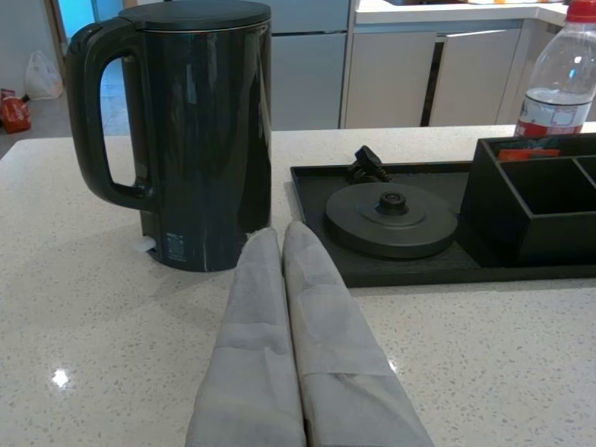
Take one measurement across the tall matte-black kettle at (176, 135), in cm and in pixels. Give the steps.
Real size ~ 17.2 cm
Edges: (72, 135), (269, 136)
Size in the image = sqrt((269 - 72)**2 + (136 - 135)**2) = 197 px
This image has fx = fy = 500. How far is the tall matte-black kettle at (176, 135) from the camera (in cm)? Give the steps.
Depth = focal length * real size / size in the image = 500 * 17.2 / 197 = 43.7 cm
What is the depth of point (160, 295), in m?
0.464
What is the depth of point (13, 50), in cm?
366.8
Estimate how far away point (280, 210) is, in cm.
59.5
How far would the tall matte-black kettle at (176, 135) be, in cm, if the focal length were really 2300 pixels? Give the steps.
Depth = focal length * real size / size in the image = 2300 * 17.2 / 197 = 200.8 cm
